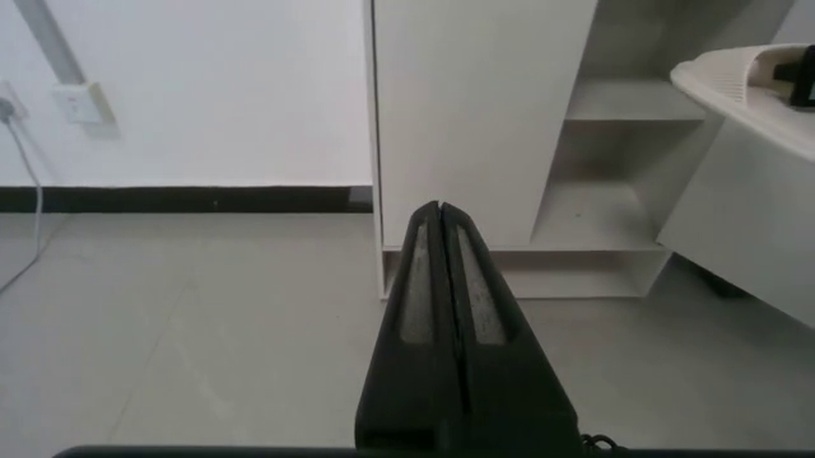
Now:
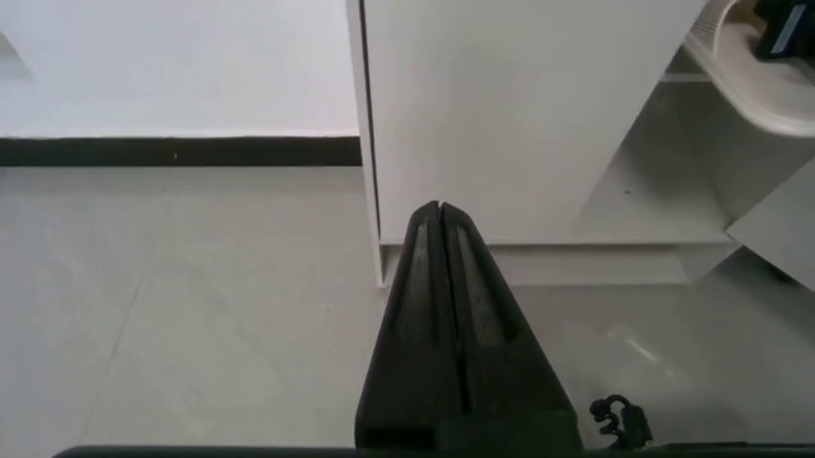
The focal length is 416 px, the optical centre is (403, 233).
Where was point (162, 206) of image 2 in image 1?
[203, 241]
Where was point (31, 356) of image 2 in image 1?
[88, 354]
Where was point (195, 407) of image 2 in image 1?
[226, 393]
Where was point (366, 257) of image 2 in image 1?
[371, 278]
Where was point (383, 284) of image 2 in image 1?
[385, 295]
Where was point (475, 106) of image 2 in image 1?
[451, 131]
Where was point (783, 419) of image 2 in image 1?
[728, 397]
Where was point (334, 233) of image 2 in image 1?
[345, 260]
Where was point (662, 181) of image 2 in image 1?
[604, 206]
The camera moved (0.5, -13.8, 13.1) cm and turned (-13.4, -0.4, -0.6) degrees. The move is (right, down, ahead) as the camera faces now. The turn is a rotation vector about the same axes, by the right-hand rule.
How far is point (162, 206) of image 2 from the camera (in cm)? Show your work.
Match in image 1: (203, 241)
Lens distortion: small
With the camera's turn undone = (203, 241) rotated by (13.4, 0.4, 0.6) degrees = (202, 140)
Disparity in y = 140 − 206 = -66 px
Pixels from centre = 140 − 233 = -93 px
Depth = (focal length × move down − pixels from centre × move ahead) / disparity = (416 × (-13.8) − (-93) × 13.1) / (-66) = (-5740.8 − (-1218.3)) / (-66) = -4522.5 / (-66) = 68.5 cm
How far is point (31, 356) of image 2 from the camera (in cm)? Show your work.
Match in image 1: (88, 354)
Lens distortion: small
With the camera's turn undone = (88, 354) rotated by (13.4, 0.4, 0.6) degrees = (104, 250)
Disparity in y = 250 − 356 = -106 px
Pixels from centre = 250 − 233 = 17 px
Depth = (focal length × move down − pixels from centre × move ahead) / disparity = (416 × (-13.8) − 17 × 13.1) / (-106) = (-5740.8 − 222.7) / (-106) = -5963.5 / (-106) = 56.3 cm
